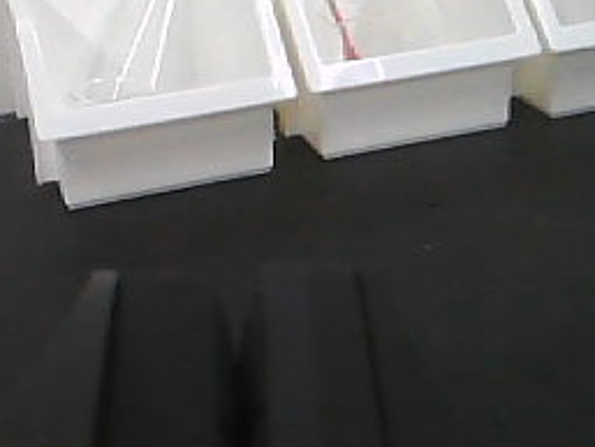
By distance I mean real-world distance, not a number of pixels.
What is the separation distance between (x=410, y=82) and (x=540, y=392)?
27.9 centimetres

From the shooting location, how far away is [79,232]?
2.130 feet

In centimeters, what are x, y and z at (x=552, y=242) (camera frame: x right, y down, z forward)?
(13.0, 0.8, 60.0)

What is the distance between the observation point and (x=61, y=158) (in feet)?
2.15

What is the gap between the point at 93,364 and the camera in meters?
0.10

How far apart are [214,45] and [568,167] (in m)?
0.25

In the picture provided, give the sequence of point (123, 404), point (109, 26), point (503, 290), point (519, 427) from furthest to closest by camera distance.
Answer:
1. point (109, 26)
2. point (503, 290)
3. point (519, 427)
4. point (123, 404)

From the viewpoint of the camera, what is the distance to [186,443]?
0.09 m

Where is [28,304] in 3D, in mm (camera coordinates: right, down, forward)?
(-133, 40, 574)

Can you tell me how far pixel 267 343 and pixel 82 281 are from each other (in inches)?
19.96

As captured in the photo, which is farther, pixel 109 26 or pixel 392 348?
pixel 109 26

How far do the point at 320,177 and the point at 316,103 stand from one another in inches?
1.83

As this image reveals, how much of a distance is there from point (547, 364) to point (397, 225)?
151mm

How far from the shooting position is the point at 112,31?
840 mm

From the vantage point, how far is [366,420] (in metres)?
0.09

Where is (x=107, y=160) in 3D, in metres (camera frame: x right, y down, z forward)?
(-0.111, -0.036, 0.667)

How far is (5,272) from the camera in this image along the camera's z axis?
0.61 meters

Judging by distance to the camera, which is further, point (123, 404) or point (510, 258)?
point (510, 258)

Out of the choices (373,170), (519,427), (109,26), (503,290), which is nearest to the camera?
(519,427)

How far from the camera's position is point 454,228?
0.62 m

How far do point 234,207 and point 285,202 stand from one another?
0.03m

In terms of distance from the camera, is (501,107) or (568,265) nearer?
(568,265)

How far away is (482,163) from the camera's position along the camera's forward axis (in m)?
0.70
